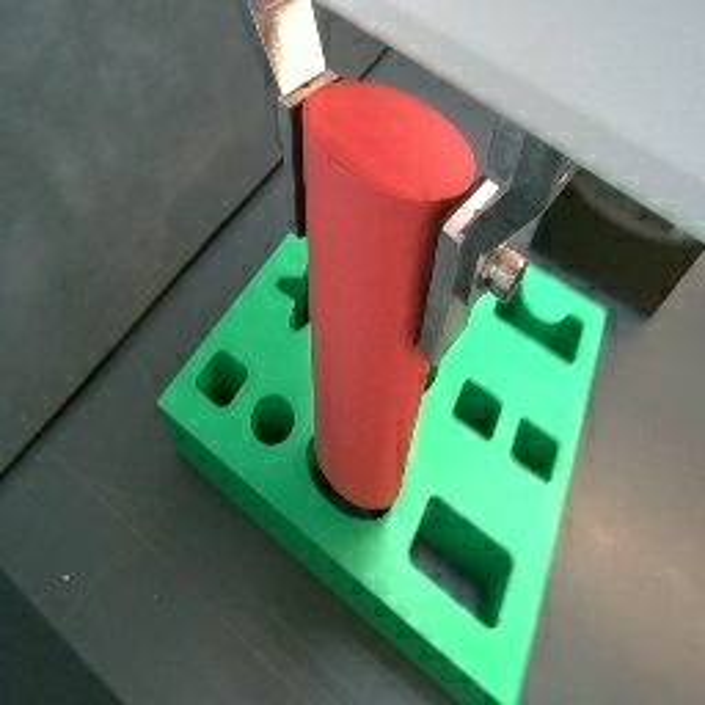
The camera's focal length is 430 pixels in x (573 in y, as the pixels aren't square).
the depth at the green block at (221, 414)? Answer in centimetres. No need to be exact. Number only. 26
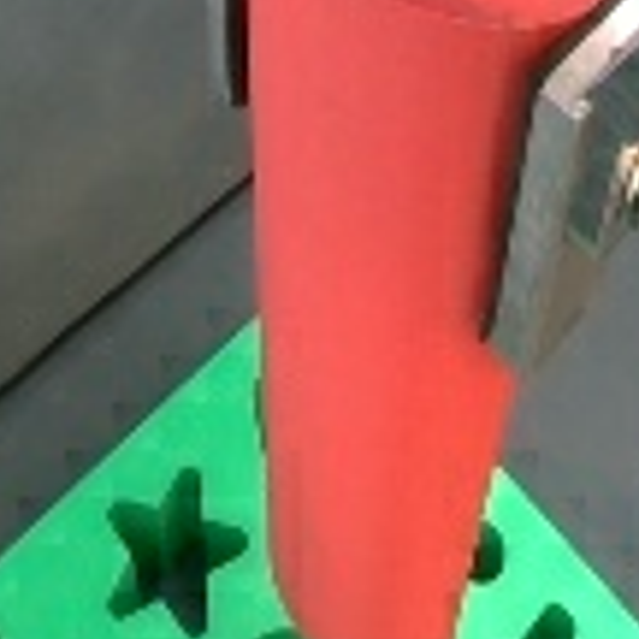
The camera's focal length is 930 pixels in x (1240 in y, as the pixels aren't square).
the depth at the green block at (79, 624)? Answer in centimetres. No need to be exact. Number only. 35
